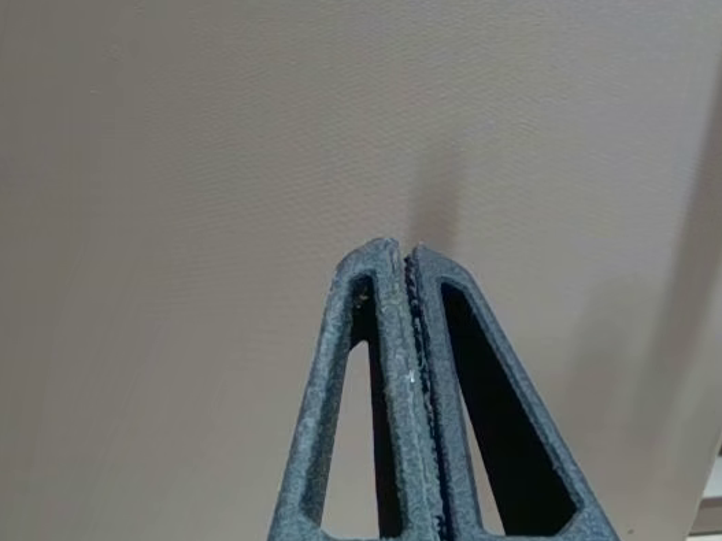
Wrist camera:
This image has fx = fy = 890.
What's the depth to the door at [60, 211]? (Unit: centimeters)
roughly 47.9 cm

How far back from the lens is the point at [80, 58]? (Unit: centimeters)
roughly 42.8 cm

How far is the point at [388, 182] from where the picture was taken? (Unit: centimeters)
roughly 49.5 cm

